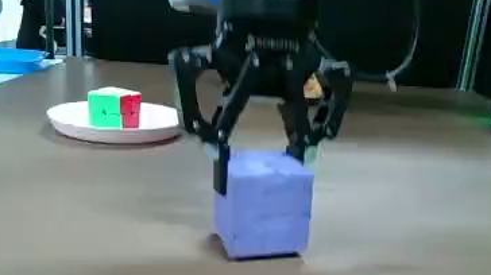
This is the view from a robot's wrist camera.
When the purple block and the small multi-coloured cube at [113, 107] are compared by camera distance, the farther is the small multi-coloured cube.
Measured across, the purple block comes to 0.071 m.
